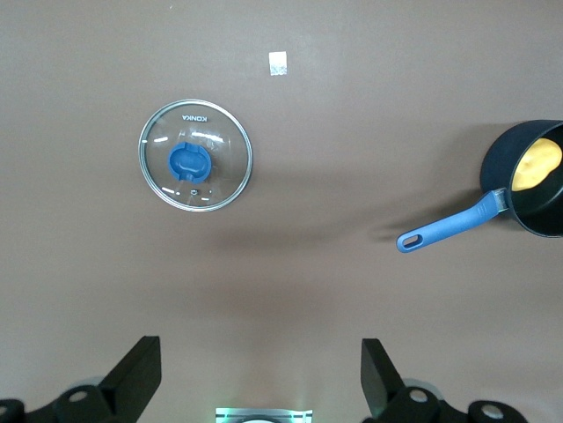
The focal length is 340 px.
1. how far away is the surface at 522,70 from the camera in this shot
Roughly 19.7 in.
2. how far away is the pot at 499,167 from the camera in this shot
Roughly 19.8 in.
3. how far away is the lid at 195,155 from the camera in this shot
Roughly 19.3 in.
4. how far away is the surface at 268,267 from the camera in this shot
Roughly 23.2 in.
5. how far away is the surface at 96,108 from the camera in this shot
Roughly 19.6 in.
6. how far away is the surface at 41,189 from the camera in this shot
Roughly 21.0 in.
